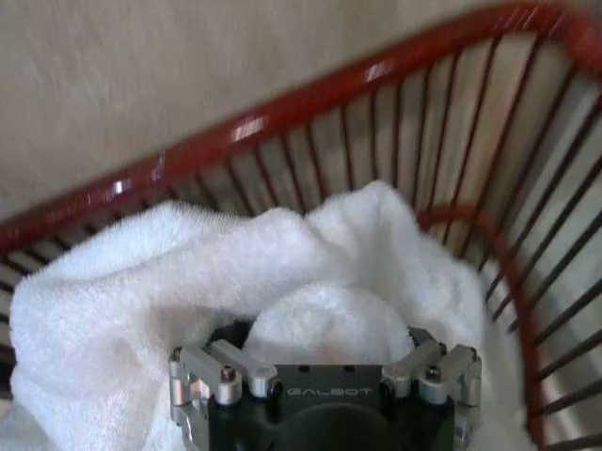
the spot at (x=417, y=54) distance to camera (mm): 184
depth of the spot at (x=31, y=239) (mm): 197
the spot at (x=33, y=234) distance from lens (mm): 196
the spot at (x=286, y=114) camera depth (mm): 191
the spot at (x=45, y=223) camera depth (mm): 197
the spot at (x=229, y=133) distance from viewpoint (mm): 189
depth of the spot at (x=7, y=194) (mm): 210
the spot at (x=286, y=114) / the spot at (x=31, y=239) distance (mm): 178
